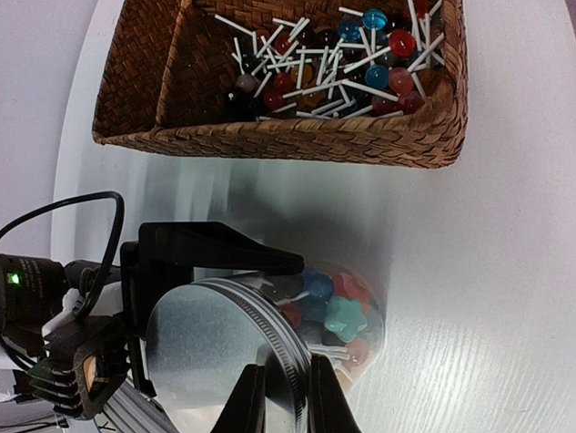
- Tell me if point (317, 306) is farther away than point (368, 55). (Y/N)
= N
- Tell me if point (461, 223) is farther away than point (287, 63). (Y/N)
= N
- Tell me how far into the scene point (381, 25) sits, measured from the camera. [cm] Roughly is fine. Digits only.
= 15
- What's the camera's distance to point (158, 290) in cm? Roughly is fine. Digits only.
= 17
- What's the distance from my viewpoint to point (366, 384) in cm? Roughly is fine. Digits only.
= 17
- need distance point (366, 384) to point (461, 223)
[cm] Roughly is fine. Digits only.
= 11
